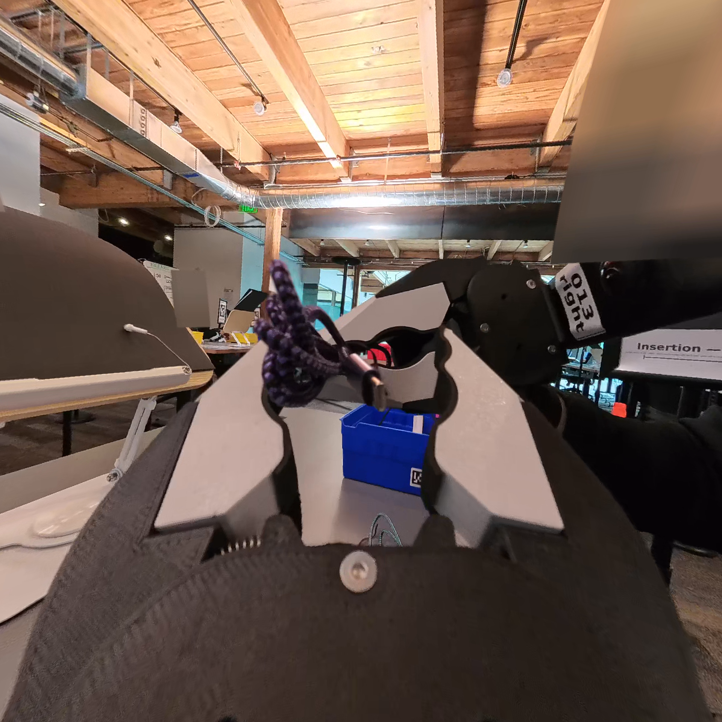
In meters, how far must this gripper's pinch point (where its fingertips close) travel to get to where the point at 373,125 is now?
4.501

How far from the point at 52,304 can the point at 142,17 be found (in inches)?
155.14

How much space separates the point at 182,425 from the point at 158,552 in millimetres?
33

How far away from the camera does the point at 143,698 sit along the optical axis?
1.48 inches

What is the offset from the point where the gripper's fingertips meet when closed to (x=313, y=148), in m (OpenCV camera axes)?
(-0.656, -2.916, 4.024)

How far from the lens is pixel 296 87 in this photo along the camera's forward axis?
2743mm

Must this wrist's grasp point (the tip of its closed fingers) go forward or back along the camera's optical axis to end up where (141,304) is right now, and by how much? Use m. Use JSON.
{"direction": "forward", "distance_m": 0.291}

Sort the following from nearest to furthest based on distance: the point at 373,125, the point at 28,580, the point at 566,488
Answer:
1. the point at 566,488
2. the point at 28,580
3. the point at 373,125

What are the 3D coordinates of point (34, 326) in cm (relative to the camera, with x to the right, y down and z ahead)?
(-32.8, -3.4, 30.4)

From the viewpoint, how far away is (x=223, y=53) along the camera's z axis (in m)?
2.854

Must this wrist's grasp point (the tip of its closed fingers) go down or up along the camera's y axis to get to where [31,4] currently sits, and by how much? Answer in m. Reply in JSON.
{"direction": "up", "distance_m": 2.959}

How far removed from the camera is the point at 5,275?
1.045ft

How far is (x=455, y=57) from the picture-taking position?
267.7 cm

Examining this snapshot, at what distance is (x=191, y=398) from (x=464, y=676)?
119.30 inches

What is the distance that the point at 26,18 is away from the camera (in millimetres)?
2629

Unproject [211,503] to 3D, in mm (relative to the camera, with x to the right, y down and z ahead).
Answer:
(-31, 30, 63)

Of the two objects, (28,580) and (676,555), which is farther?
(676,555)

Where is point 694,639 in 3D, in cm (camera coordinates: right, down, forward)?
(116.7, 97.4, 105.9)

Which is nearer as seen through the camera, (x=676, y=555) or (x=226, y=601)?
(x=226, y=601)

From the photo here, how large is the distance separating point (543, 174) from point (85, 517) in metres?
4.823

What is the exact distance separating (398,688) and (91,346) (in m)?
0.432

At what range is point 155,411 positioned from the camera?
2.924 metres

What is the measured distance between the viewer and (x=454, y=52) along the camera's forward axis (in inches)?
103.57

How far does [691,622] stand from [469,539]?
185.7 cm

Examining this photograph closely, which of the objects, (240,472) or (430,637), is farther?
(240,472)

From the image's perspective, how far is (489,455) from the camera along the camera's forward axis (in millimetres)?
73

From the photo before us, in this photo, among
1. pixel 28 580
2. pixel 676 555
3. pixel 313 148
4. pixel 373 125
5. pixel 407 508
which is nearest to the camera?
pixel 28 580
